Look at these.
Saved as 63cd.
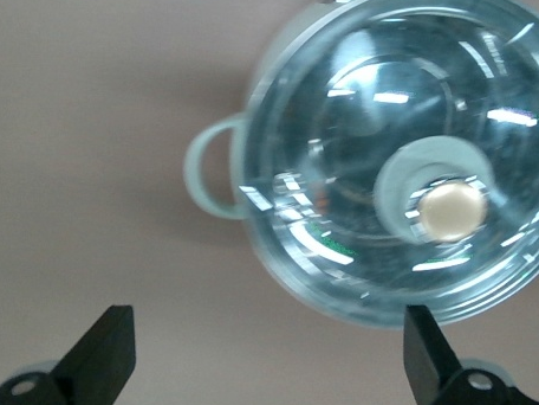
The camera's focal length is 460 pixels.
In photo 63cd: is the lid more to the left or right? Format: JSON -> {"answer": "right"}
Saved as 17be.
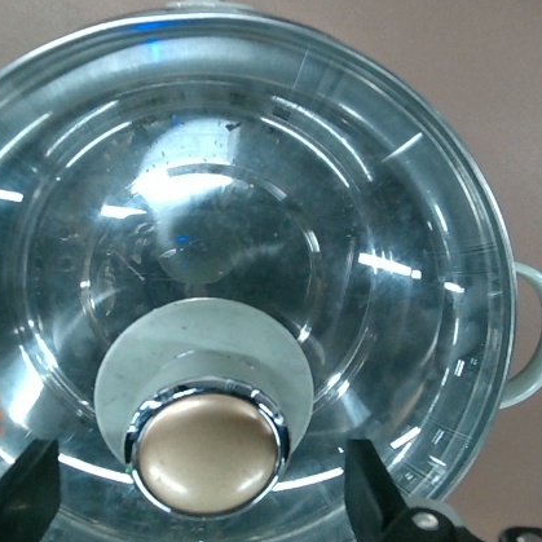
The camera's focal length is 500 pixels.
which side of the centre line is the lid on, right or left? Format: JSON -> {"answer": "left"}
